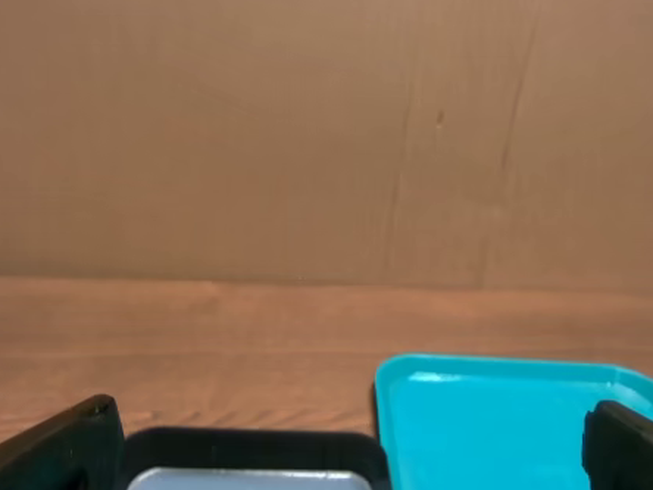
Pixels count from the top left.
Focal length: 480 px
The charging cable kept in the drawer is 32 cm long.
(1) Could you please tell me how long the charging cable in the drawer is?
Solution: 32 cm
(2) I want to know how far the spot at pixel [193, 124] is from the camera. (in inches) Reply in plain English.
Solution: Along the camera's viewing axis, the spot at pixel [193, 124] is 22.7 in out.
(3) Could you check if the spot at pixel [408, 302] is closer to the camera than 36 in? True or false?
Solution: true
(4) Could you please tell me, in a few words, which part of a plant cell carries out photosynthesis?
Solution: The chloroplast
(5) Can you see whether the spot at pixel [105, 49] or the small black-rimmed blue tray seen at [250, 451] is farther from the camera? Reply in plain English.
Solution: Depth comparison of the spot at pixel [105, 49] and the small black-rimmed blue tray seen at [250, 451]: the farther is the spot at pixel [105, 49].
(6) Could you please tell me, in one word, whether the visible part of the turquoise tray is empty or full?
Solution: Empty
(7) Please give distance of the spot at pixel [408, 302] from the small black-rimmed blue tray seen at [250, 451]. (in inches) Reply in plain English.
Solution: The distance of the spot at pixel [408, 302] from the small black-rimmed blue tray seen at [250, 451] is about 13.2 in.
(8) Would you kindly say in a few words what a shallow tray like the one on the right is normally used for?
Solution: Holding or carrying small items
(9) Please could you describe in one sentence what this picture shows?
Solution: A bright turquoise tray and a black-rimmed tray with a greyish inside sit on a wood-look surface in front of a plain brown backdrop, with dark gripper fingers at the lower edges.
